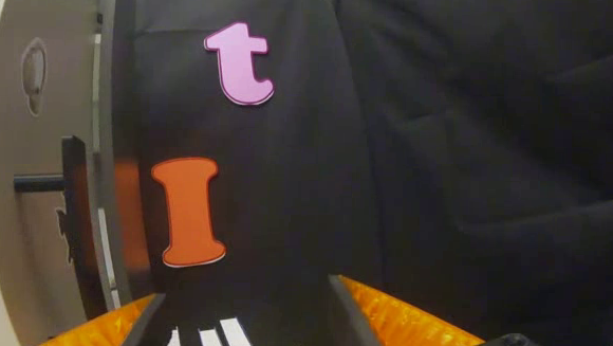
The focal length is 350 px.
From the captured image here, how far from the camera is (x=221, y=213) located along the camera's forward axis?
2.953 feet

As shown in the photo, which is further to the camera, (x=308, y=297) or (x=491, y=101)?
(x=308, y=297)

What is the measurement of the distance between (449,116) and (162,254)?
88.2 cm

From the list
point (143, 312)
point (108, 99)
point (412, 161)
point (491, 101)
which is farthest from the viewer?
point (412, 161)

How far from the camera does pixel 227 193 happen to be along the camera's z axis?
0.911 metres

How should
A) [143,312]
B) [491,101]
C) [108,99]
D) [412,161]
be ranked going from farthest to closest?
[412,161]
[491,101]
[108,99]
[143,312]

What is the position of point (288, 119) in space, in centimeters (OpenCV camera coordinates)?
(-5.3, -18.3, 100.2)

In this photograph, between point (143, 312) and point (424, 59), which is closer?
point (143, 312)

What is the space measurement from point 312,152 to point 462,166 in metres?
0.445

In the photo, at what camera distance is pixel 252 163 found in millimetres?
946

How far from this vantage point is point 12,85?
11.6 cm

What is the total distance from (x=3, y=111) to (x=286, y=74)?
96.9 centimetres

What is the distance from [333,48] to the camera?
108.7 centimetres

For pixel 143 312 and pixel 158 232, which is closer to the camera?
pixel 143 312

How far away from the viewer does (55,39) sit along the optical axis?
18.0 centimetres

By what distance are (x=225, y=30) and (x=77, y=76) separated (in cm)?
80.9

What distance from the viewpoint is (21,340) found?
0.092 meters

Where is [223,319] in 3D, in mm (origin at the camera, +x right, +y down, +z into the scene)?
(-218, 488, 881)

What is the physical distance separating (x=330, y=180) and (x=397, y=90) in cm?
37.5

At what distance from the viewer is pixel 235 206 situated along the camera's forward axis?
91.7 centimetres

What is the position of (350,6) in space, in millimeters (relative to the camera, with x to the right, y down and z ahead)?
(195, -695, 1127)

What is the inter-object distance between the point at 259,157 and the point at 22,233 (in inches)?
33.01

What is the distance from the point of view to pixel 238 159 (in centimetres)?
93.2
